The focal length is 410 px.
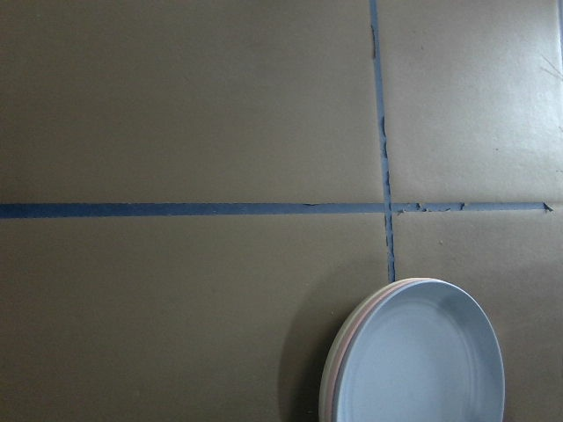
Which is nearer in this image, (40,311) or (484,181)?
(40,311)

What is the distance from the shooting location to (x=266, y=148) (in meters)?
0.371

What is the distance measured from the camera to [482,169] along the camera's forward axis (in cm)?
52.4

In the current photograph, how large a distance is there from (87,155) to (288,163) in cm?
17.0

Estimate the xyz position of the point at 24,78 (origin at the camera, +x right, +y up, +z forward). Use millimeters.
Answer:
(-178, 93, 282)

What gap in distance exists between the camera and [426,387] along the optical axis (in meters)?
0.434

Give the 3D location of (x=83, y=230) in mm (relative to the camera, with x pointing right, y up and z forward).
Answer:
(-143, -12, 294)

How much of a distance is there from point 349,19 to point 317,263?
0.257 metres

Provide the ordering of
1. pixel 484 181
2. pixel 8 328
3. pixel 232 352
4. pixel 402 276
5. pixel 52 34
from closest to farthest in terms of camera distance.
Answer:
pixel 8 328 → pixel 52 34 → pixel 232 352 → pixel 402 276 → pixel 484 181

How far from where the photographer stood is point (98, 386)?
29.2cm

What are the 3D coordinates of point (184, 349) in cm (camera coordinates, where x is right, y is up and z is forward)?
(-7.7, -10.8, 32.4)

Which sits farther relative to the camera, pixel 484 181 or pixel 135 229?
pixel 484 181

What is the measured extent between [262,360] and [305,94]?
249 mm

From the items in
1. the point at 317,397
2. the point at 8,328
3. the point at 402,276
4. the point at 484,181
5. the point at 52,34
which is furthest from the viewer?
the point at 484,181

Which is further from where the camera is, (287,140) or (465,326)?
(465,326)

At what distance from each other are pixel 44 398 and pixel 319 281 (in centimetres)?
23.6

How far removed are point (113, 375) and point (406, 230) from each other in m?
0.319

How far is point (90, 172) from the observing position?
29.9 cm

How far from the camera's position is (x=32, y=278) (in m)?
0.277

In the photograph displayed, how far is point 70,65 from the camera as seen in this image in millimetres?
296

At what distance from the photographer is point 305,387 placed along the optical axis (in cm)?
37.6

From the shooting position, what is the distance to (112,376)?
297 mm

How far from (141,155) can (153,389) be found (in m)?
0.179
